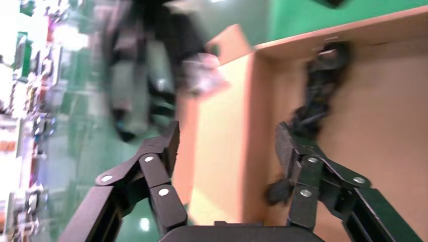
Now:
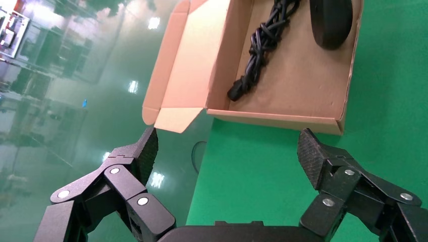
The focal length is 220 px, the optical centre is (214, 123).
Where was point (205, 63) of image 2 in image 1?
[232, 151]
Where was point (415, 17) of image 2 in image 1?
out of view
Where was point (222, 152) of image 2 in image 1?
out of view
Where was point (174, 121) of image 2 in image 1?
[202, 214]
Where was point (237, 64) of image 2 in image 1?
[270, 158]
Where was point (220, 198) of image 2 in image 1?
out of view
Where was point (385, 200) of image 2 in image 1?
on the gripper
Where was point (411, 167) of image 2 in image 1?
out of view
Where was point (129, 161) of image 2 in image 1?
on the gripper
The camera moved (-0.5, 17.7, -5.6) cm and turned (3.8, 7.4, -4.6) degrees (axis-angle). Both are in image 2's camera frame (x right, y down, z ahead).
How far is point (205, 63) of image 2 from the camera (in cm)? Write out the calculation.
Match in image 1: (232, 151)
Lens distortion: small
Without the rotation = (232, 151) rotated by (-3.8, -7.4, 4.6) degrees = (201, 166)
Shift in y = 166 - 63 = 103 px
Pixels from centre = 166 - 123 = 43 px
Depth = (focal length · move down - pixels from centre · move ahead) / shift = (220 · 17.7 - 43 · (-5.6)) / 103 = (3894 - (-240.8)) / 103 = 4134.8 / 103 = 40.1 cm
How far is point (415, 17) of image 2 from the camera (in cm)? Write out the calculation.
Match in image 1: out of view, so can't triangulate
Depth ≈ 25.5 cm
